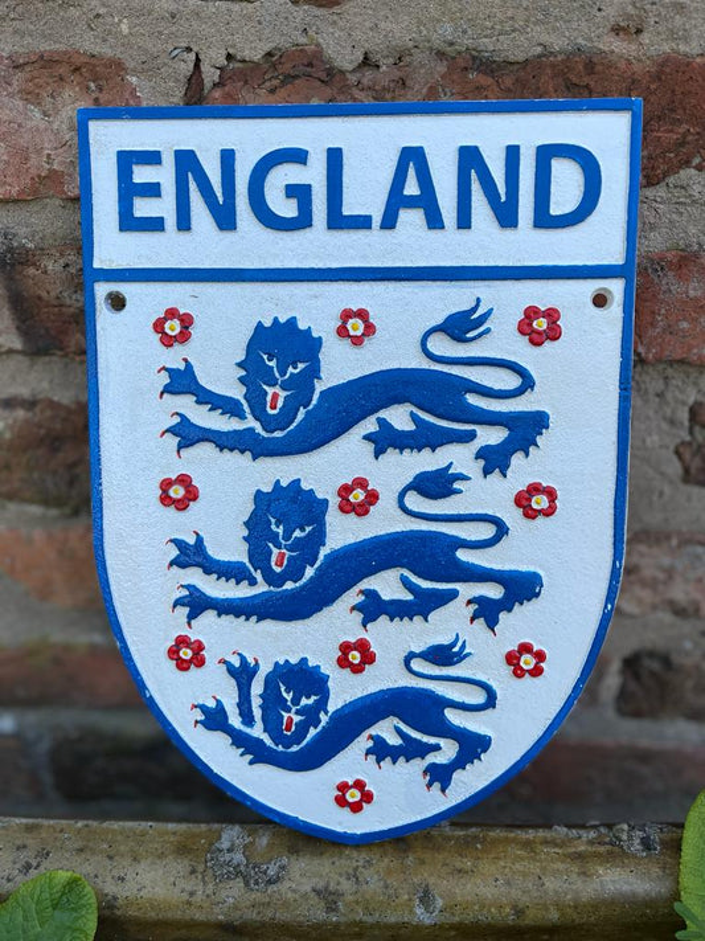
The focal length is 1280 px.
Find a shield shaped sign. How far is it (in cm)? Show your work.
Position in the image: (360, 438)
Edge pixels: (355, 841), (365, 105)
Size in pixels = sqrt((365 - 355)^2 + (841 - 105)^2) = 736 px
Actual size: about 32.0 cm
Depth = focal length * actual size / size in pixels = 1280 * 32.0 / 736 = 55.7 cm
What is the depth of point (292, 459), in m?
0.562
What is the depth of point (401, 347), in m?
0.555
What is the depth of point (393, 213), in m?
0.546
